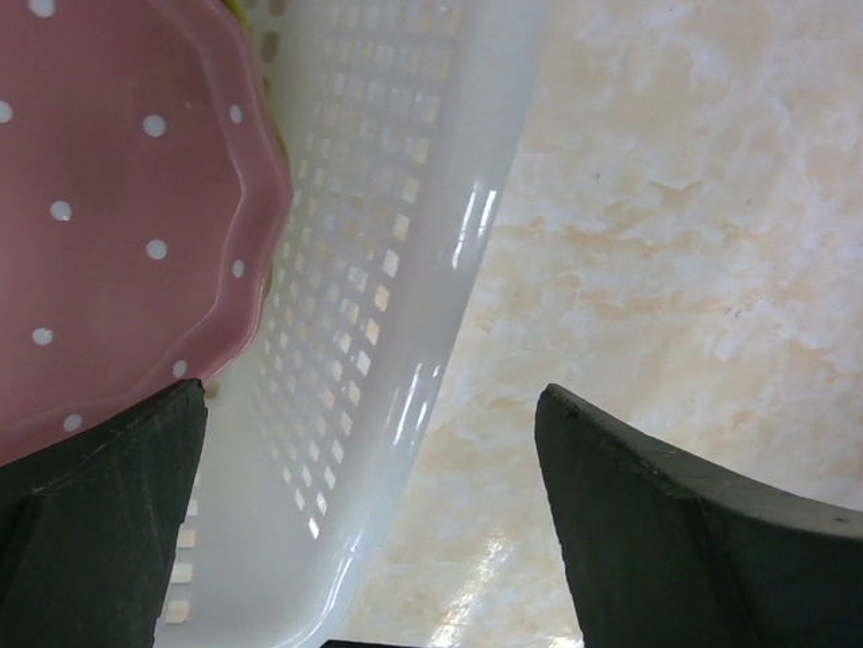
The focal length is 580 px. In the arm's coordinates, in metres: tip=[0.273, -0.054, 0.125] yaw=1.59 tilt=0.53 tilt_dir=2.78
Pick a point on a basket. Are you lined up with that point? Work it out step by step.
Basket: pixel (399, 77)
Going straight down, the gripper lands at: (342, 349)
Offset right in the image ≈ 0.016 m
Offset up in the image ≈ 0.077 m
Image right, in the arm's axes = (cos(yaw), sin(yaw)) = (cos(1.59), sin(1.59)) = (-0.019, 1.000)
Image up, in the arm's axes = (-sin(yaw), cos(yaw)) = (-1.000, -0.019)
Move = offset right × image right + offset up × image up = 0.016 × (-0.019, 1.000) + 0.077 × (-1.000, -0.019) = (-0.077, 0.015) m
Target = tip + move = (0.273, -0.054) + (-0.077, 0.015) = (0.196, -0.039) m
Length of the move = √((-0.077)² + 0.015²) = 0.078 m
Lined up (within 0.02 m)? 0.078 ≥ 0.02, so no
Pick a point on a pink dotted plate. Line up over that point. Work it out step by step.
Pink dotted plate: pixel (38, 182)
Going straight down, the gripper lands at: (342, 349)
Offset right in the image ≈ -0.090 m
Offset up in the image ≈ 0.046 m
Image right, in the arm's axes = (cos(yaw), sin(yaw)) = (cos(1.59), sin(1.59)) = (-0.019, 1.000)
Image up, in the arm's axes = (-sin(yaw), cos(yaw)) = (-1.000, -0.019)
Move = offset right × image right + offset up × image up = -0.090 × (-0.019, 1.000) + 0.046 × (-1.000, -0.019) = (-0.044, -0.091) m
Target = tip + move = (0.273, -0.054) + (-0.044, -0.091) = (0.229, -0.145) m
Length of the move = √((-0.044)² + (-0.091)²) = 0.101 m
Lined up before moving (within 0.02 m)? 0.101 ≥ 0.02, so no
